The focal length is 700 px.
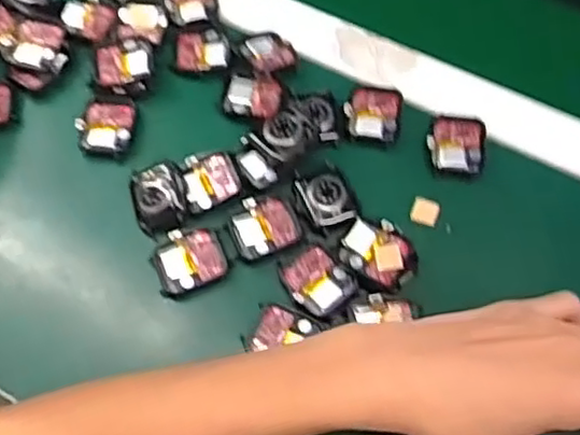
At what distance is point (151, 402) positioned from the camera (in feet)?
1.198

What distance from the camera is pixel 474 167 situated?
0.456 meters

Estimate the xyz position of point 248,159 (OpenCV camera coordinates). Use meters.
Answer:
(-0.028, -0.039, 0.466)

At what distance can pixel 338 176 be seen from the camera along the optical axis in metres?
0.457

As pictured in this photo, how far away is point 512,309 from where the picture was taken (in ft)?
1.253

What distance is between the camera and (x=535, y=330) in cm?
36.0

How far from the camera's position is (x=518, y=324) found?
364 mm

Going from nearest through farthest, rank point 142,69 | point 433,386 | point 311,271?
point 433,386 < point 311,271 < point 142,69

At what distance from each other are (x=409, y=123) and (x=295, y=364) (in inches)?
7.76

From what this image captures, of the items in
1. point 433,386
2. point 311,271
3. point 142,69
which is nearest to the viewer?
point 433,386

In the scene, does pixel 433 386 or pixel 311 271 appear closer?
pixel 433 386

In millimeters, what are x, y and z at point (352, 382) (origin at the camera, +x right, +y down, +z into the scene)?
(31, 83, 353)

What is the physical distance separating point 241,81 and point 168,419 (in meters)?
0.241

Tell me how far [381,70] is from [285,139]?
96mm

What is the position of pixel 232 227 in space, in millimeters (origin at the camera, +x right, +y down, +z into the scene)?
(-37, 6, 447)

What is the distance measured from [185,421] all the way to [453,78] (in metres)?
0.292

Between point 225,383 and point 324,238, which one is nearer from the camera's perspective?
point 225,383

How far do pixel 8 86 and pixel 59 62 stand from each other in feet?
0.132

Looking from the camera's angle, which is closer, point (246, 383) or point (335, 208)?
point (246, 383)

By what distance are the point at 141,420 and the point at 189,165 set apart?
17.3 centimetres

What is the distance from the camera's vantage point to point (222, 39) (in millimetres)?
509

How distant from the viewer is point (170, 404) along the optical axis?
0.363 m

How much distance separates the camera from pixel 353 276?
0.429 meters
